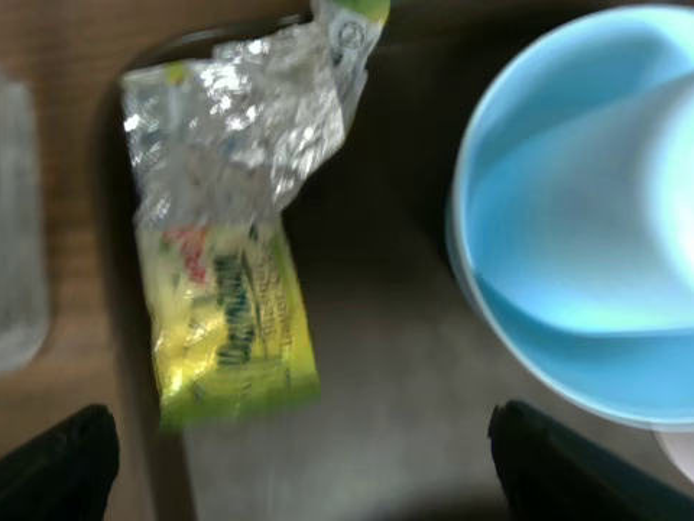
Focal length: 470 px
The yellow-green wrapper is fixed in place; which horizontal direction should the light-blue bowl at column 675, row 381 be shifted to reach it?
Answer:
left
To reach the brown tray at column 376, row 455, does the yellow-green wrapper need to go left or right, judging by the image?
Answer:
right
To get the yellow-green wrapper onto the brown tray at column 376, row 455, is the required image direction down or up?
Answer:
down
